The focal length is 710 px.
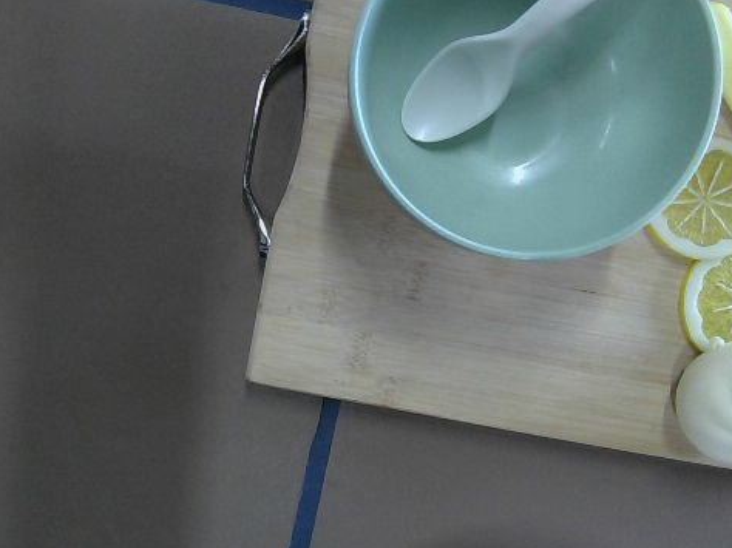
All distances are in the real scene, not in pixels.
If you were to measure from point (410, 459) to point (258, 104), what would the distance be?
0.616 feet

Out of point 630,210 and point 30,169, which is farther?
point 30,169

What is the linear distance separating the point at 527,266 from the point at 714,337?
0.318ft

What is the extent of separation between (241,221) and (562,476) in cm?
20.3

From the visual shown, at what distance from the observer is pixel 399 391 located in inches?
13.49

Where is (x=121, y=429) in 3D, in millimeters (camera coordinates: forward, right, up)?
(344, -119, -76)

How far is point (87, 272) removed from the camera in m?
0.34

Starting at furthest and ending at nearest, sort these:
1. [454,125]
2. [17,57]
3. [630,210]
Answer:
[17,57] → [454,125] → [630,210]

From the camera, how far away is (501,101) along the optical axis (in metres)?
0.30

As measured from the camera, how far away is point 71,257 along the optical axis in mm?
337

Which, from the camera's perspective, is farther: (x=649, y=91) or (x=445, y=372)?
(x=445, y=372)

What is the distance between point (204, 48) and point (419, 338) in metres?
0.17

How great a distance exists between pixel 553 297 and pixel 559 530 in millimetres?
119

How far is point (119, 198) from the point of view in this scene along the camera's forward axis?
33.7 cm

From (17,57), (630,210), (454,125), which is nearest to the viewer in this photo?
(630,210)

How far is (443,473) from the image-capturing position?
0.36 m

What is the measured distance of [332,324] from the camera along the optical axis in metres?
0.34

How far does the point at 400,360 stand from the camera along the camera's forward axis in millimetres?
341

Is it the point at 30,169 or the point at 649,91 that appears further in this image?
the point at 30,169

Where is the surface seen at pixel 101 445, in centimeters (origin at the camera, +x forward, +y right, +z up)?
(34.4, -12.9, -8.3)

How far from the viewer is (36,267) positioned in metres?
0.34

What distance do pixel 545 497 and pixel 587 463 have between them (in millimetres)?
27

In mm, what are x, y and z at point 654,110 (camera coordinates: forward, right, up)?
(291, 116, 66)
